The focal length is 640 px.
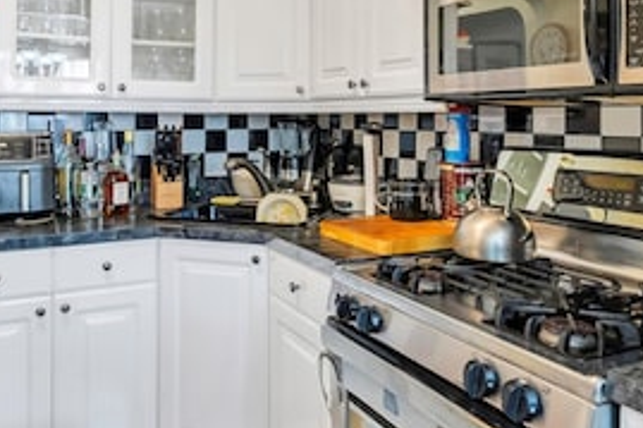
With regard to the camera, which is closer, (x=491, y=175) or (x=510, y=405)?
(x=510, y=405)

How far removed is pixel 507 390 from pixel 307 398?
89 cm

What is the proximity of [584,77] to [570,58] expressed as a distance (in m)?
0.06

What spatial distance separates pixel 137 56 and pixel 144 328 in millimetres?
1031

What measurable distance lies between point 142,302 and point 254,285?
40 cm

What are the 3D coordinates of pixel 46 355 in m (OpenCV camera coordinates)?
(-0.88, 0.43, 2.05)

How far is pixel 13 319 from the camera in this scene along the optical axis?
1978mm

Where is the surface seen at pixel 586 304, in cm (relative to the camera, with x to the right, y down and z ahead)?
(51, 17, 134)

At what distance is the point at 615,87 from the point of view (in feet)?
4.25

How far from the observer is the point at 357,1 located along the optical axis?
2.14 meters

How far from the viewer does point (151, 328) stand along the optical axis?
2.21 metres

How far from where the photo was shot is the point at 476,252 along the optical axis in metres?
1.61

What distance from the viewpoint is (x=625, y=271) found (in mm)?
1609

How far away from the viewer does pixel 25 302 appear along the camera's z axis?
1986mm

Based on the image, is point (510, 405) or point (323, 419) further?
point (323, 419)

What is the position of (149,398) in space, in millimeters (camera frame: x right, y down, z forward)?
(-595, 608, 2253)

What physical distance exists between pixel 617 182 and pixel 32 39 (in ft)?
6.49

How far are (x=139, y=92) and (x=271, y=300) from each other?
964mm

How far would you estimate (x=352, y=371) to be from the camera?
1622mm

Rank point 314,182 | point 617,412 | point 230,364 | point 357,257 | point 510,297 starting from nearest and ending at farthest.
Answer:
point 617,412 < point 510,297 < point 357,257 < point 230,364 < point 314,182

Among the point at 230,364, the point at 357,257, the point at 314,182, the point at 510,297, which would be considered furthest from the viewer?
the point at 314,182

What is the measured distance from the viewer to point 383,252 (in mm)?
1823

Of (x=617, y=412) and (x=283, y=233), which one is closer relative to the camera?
(x=617, y=412)
